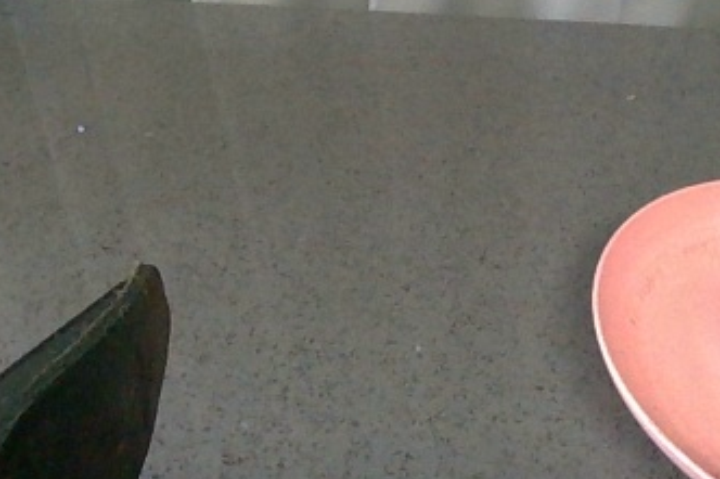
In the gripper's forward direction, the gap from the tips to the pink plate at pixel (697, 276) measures twenty-seven centimetres.
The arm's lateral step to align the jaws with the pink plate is thirteen centimetres to the right.
